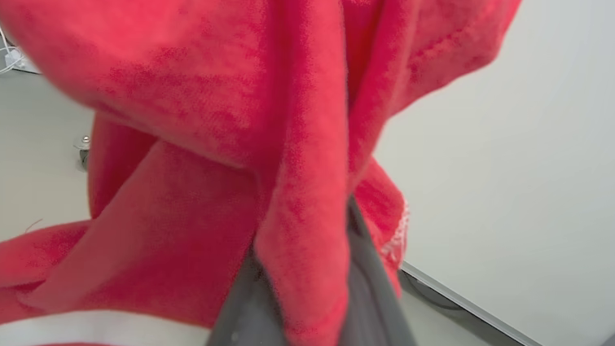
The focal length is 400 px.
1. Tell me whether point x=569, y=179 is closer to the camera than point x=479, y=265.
Yes
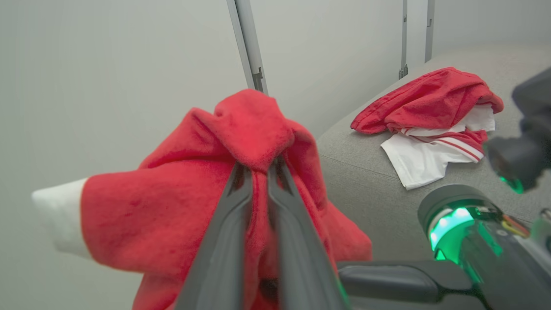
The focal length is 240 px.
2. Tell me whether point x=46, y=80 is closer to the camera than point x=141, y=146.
Yes
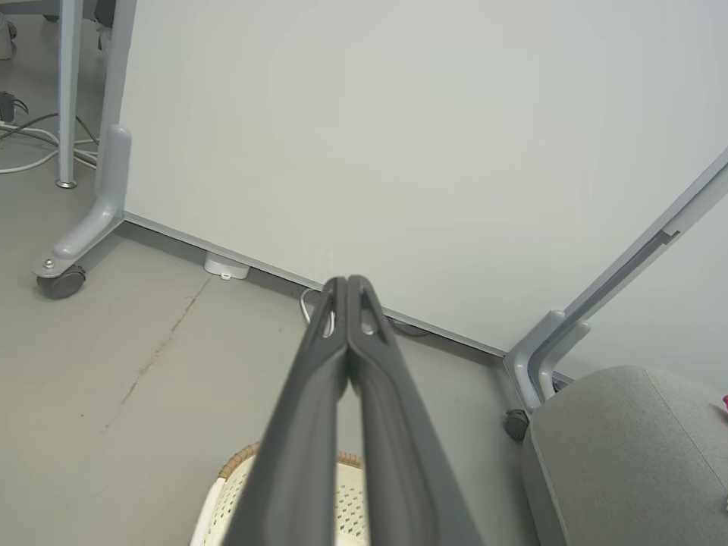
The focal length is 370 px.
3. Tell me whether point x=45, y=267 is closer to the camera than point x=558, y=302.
Yes
